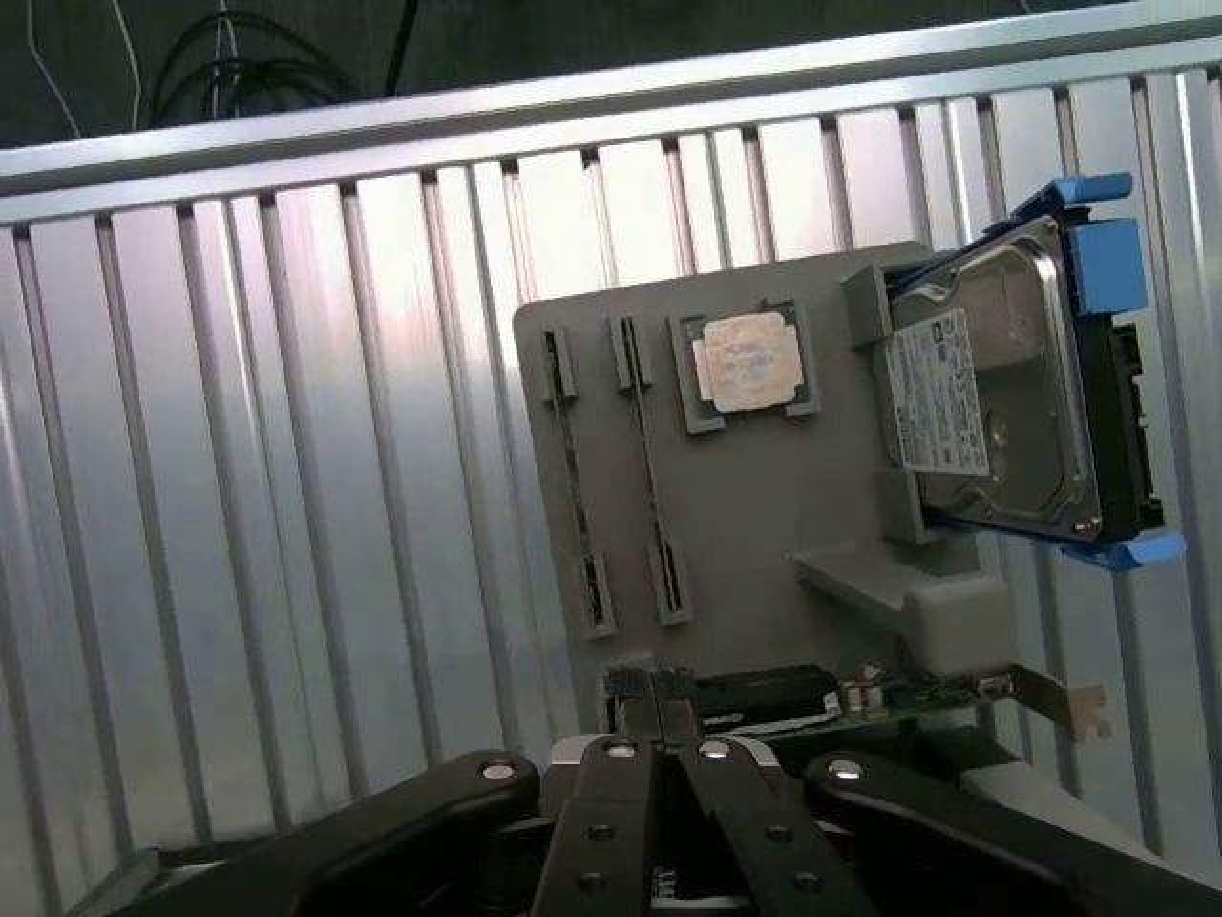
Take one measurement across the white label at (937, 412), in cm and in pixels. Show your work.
Actual size ≈ 6.1 cm
Endpoints: (923, 321), (946, 470)
Apparent size = sqrt((946 - 923)^2 + (470 - 321)^2) = 151 px
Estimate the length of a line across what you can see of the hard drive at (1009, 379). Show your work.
Actual size ≈ 10.2 cm
Endpoints: (990, 239), (1031, 534)
Apparent size = sqrt((1031 - 990)^2 + (534 - 239)^2) = 298 px
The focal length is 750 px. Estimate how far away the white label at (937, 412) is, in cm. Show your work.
Distance = focal length * actual size / apparent size = 750 * 6.1 / 151 = 30.3 cm
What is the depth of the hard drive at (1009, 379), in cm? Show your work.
Distance = focal length * actual size / apparent size = 750 * 10.2 / 298 = 25.7 cm
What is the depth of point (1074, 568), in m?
0.38
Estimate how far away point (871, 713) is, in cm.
29.7
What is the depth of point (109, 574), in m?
0.37
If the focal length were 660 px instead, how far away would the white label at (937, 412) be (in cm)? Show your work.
Distance = focal length * actual size / apparent size = 660 * 6.1 / 151 = 26.7 cm
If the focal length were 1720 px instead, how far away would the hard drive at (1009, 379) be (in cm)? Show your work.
Distance = focal length * actual size / apparent size = 1720 * 10.2 / 298 = 58.9 cm
